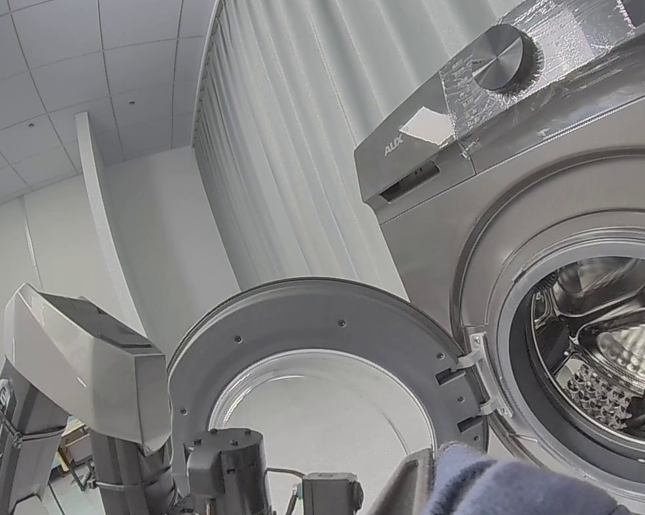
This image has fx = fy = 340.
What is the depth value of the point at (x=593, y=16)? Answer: About 16.2 centimeters
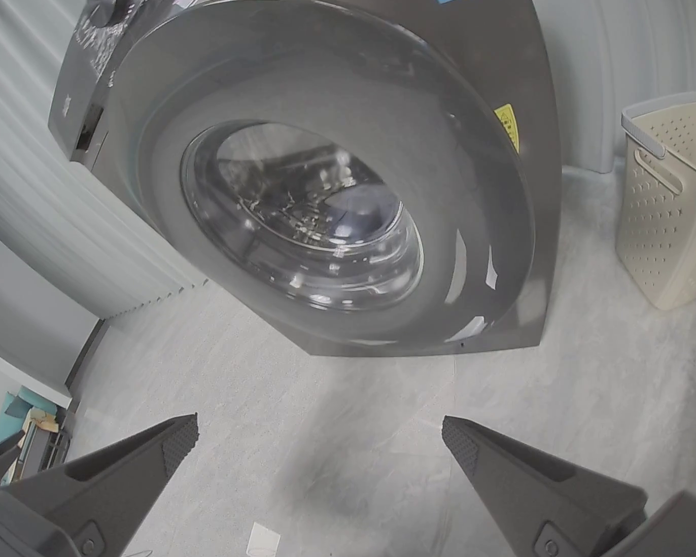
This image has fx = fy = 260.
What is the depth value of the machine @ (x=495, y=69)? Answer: About 16.4 centimeters
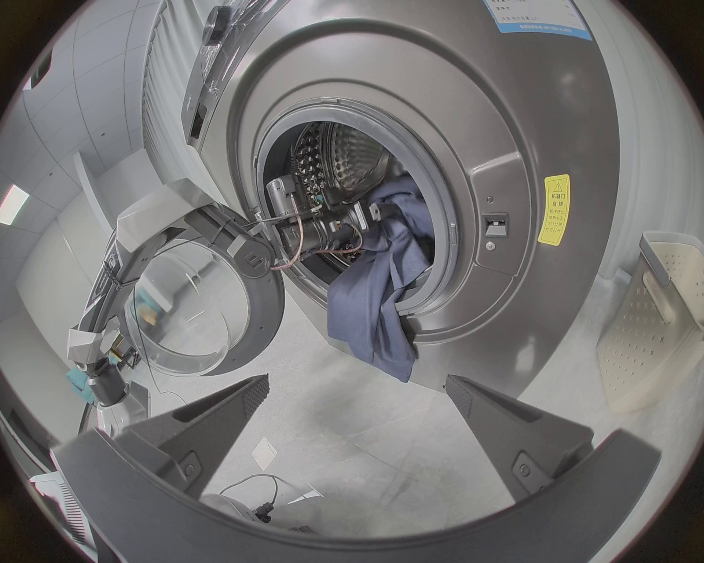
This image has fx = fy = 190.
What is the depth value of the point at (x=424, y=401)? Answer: About 43.9 centimeters
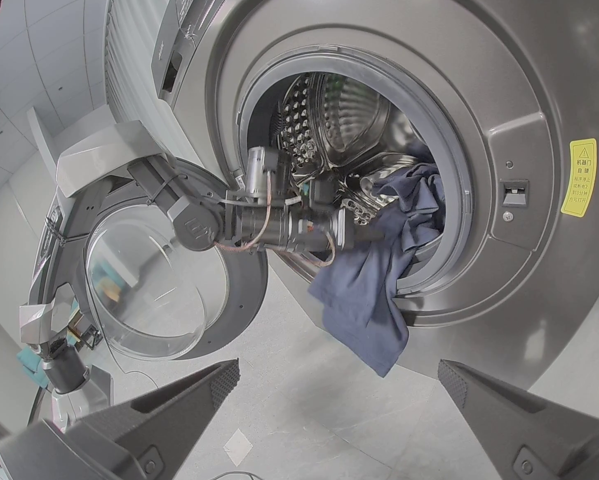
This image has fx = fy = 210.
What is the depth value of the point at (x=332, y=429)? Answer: About 40.7 centimeters
